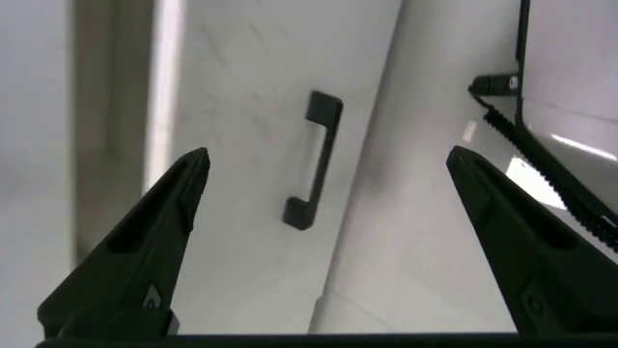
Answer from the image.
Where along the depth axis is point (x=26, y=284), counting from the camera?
20.5 centimetres

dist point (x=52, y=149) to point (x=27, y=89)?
3.5 centimetres

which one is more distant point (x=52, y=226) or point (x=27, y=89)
point (x=52, y=226)

